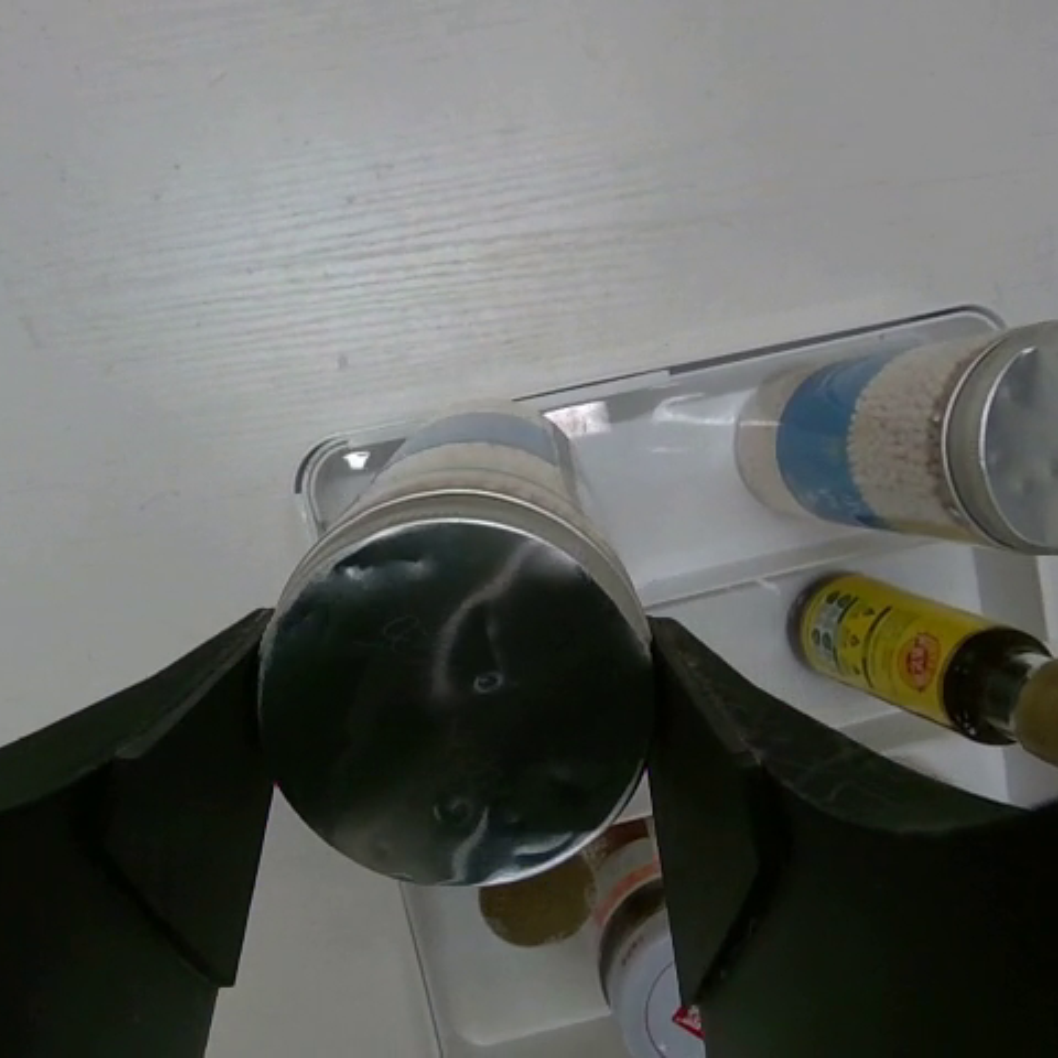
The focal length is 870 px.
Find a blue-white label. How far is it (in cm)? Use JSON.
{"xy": [812, 435], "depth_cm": 28.6}
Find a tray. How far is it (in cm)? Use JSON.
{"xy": [719, 563], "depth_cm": 35.4}
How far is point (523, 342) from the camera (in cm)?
34.7
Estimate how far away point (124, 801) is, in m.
0.084
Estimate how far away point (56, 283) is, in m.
0.331
